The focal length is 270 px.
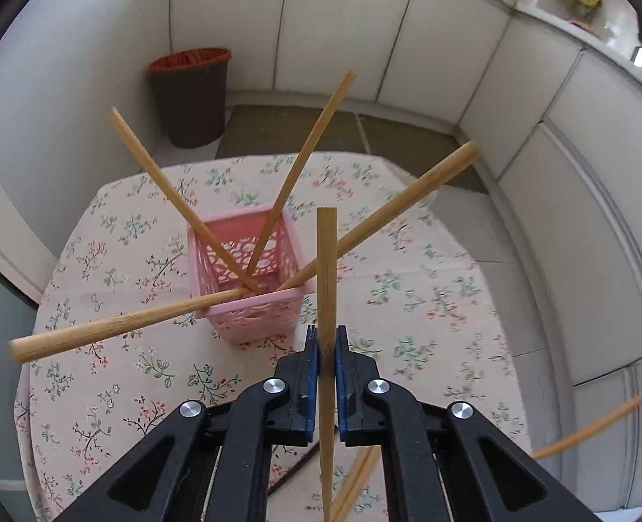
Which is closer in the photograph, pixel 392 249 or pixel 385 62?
pixel 392 249

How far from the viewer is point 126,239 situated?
0.267 metres

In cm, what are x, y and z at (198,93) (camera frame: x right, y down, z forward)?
(-34.9, -47.6, 59.5)

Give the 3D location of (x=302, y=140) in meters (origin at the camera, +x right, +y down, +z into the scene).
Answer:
(-0.062, -0.399, 0.830)

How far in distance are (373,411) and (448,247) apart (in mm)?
321

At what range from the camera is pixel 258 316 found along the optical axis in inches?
7.43

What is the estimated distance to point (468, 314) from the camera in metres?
0.287

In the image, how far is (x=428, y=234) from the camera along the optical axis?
34.6cm

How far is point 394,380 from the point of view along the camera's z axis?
0.236 meters

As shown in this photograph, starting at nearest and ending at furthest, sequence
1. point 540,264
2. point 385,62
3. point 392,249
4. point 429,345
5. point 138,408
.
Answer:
point 138,408 → point 429,345 → point 392,249 → point 540,264 → point 385,62

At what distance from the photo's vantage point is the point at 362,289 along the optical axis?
0.932 ft

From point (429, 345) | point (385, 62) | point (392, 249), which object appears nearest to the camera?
point (429, 345)

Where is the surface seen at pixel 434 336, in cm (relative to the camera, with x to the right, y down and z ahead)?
(12.3, 8.2, 26.6)

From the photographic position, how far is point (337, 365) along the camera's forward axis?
9.1cm

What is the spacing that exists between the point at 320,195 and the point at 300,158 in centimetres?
16.1

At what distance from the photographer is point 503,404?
0.228 meters

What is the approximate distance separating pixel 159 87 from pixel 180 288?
0.679 meters

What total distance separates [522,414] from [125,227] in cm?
55.4

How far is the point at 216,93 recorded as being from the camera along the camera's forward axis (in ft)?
2.134

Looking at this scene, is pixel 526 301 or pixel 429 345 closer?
pixel 429 345

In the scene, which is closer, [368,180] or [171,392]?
[171,392]

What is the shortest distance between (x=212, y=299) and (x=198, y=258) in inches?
1.49

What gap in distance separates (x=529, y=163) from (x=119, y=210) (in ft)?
3.362
